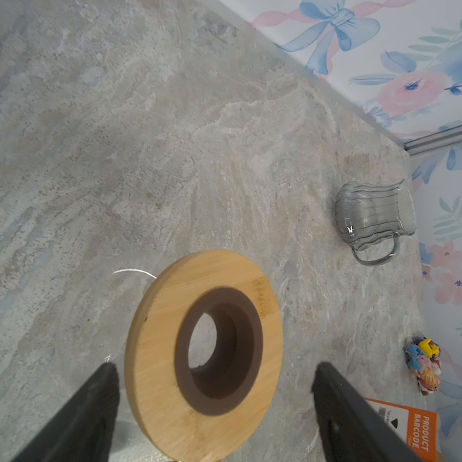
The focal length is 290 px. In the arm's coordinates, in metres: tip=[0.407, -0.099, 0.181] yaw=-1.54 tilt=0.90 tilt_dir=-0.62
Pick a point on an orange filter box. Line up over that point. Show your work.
Orange filter box: pixel (412, 422)
Where the gripper would land: (152, 350)
Error right in the image ≈ 0.376 m
Error up in the image ≈ -0.137 m
Image right, in the arm's axes = (cos(yaw), sin(yaw)) = (cos(-1.54), sin(-1.54)) = (0.031, -1.000)
Image up, in the arm's axes = (-sin(yaw), cos(yaw)) = (1.000, 0.031)
Move = error right × image right + error up × image up = 0.376 × (0.031, -1.000) + (-0.137) × (1.000, 0.031) = (-0.125, -0.380) m
Goal = tip + move = (0.407, -0.099) + (-0.125, -0.380) = (0.282, -0.479) m
Distance to move = √((-0.125)² + (-0.380)²) = 0.400 m
Lined up already (within 0.02 m)? 0.400 ≥ 0.02, so no
